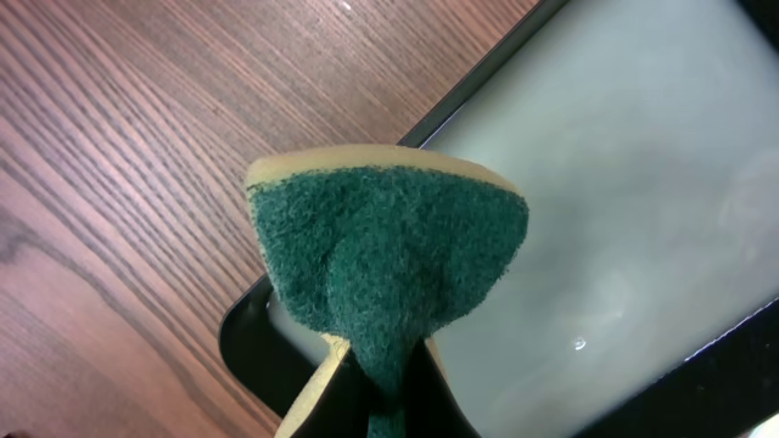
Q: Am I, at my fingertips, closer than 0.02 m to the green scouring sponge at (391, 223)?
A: No.
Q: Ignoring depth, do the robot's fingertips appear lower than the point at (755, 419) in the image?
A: No.
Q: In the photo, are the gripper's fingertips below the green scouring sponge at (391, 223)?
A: Yes.
